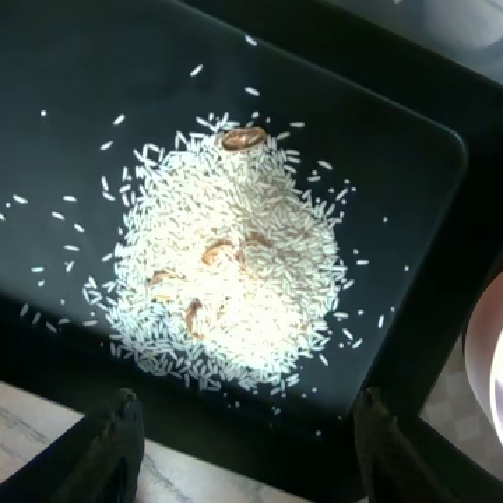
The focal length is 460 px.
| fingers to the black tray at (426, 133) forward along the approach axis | 15 centimetres |
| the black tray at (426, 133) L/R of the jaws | Right |
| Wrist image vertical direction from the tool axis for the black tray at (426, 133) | Up |
